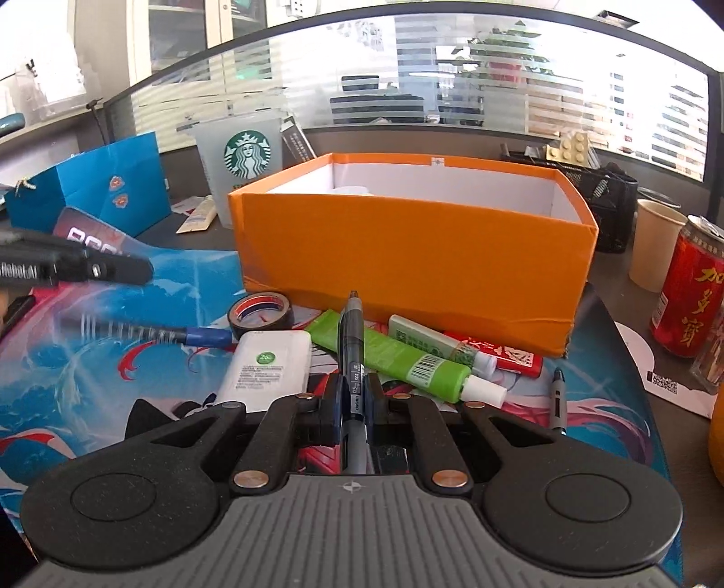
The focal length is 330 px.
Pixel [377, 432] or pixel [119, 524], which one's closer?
pixel [119, 524]
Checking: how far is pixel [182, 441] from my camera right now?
around 2.8 inches
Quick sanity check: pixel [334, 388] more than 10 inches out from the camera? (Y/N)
N
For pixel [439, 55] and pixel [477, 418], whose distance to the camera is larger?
pixel [439, 55]
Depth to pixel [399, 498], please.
around 2.0 inches
